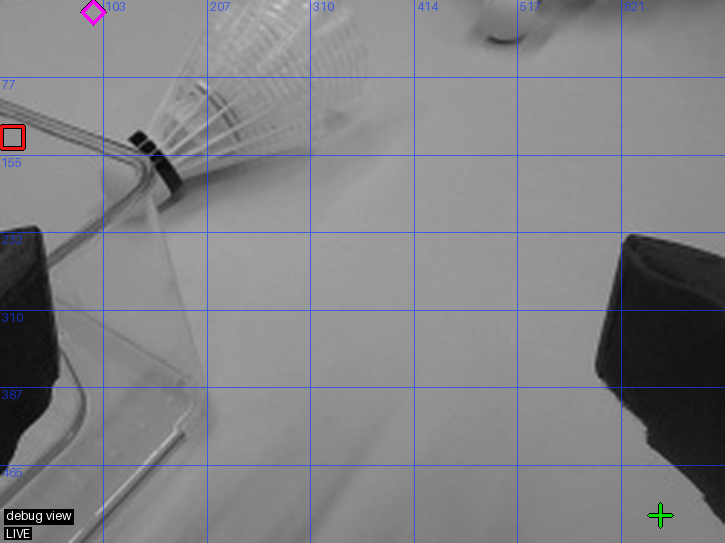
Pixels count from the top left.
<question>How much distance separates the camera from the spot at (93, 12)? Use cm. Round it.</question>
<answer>Approx. 40 cm.</answer>
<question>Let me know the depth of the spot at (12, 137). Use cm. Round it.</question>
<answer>Approx. 14 cm.</answer>
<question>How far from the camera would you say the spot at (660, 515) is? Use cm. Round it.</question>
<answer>Approx. 15 cm.</answer>
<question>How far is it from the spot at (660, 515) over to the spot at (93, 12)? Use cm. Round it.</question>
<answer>Approx. 41 cm.</answer>
